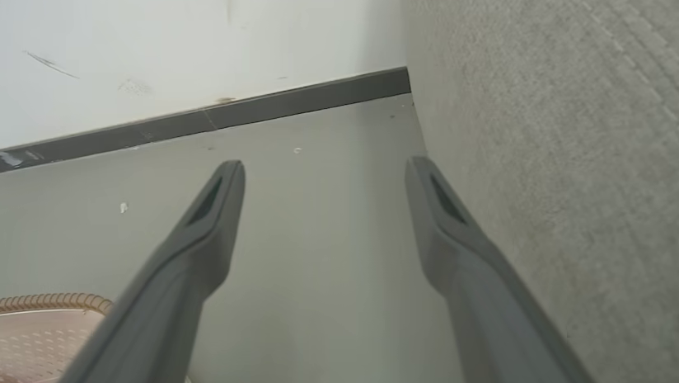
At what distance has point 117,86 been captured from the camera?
51.6 centimetres

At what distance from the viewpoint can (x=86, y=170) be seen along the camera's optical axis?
606 millimetres

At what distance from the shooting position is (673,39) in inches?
4.08

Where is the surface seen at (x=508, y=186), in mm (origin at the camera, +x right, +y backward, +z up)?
(64, -160, 2)

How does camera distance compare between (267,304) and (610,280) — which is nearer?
(610,280)

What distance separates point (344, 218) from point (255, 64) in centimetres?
22.4

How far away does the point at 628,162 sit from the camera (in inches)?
4.33

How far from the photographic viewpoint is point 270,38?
18.62 inches

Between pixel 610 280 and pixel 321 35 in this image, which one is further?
pixel 321 35

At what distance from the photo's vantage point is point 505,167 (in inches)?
6.34

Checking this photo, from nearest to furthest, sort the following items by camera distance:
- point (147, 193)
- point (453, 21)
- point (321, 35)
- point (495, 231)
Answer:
1. point (495, 231)
2. point (453, 21)
3. point (321, 35)
4. point (147, 193)

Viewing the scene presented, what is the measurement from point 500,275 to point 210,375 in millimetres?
407

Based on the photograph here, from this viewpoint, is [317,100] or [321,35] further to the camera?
[317,100]

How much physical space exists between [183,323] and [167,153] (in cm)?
57.3

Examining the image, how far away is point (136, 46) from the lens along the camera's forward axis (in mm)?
466

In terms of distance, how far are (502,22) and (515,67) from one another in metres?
0.02

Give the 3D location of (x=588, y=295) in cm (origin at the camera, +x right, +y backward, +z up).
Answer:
(6.9, -12.1, -2.9)

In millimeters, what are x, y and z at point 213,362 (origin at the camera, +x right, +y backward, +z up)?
(-127, -418, -173)

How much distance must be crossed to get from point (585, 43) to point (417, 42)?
0.580ft

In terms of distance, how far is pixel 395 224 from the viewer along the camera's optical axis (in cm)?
46.6

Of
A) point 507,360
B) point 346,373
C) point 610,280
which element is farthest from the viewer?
point 346,373

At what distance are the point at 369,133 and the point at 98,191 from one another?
1.332ft

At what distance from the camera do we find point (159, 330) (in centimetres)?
6.5
